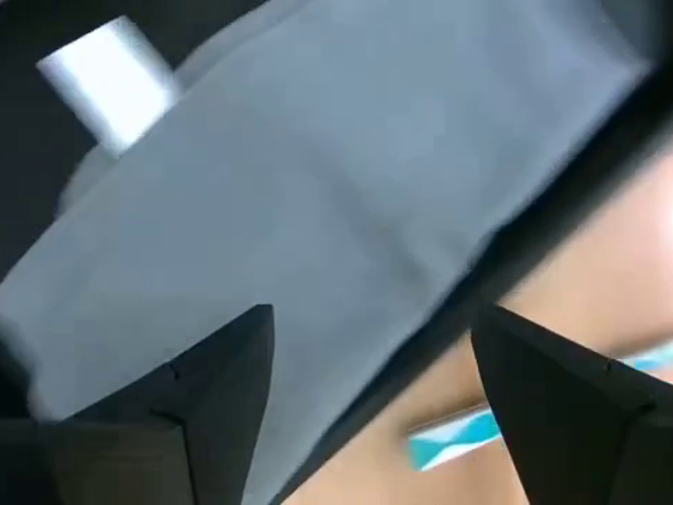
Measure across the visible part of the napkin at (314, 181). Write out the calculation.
True span ≈ 13.4 cm
Opposite edges: (195, 76), (444, 295)
Span in the image = √((444 − 195)² + (295 − 76)²) = 332 px
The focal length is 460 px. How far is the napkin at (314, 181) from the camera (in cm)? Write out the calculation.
Depth = focal length × true span / span in the image = 460 × 13.4 / 332 = 18.6 cm
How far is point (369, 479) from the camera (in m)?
0.18
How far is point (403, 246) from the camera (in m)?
0.19
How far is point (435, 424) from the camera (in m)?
0.18
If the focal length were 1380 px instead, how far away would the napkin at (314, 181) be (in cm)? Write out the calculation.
Depth = focal length × true span / span in the image = 1380 × 13.4 / 332 = 55.7 cm
